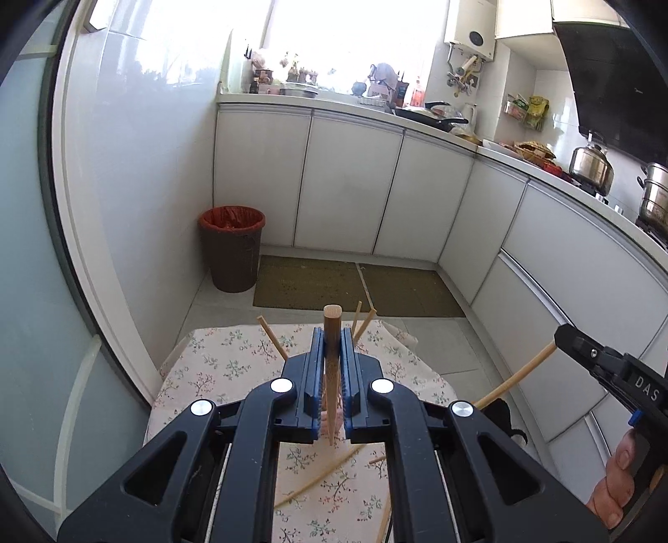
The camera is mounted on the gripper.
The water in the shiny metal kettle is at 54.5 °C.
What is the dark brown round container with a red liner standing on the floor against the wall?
It is a trash can.
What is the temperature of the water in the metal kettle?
54.5 °C
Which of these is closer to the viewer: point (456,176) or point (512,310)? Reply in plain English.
Point (512,310) is closer to the camera.
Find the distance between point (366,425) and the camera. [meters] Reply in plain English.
Roughly 0.065 m from the viewpoint.
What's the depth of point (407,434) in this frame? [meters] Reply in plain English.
Approximately 0.057 m.
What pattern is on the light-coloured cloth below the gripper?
A small floral print
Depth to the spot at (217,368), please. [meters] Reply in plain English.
Around 0.444 m.
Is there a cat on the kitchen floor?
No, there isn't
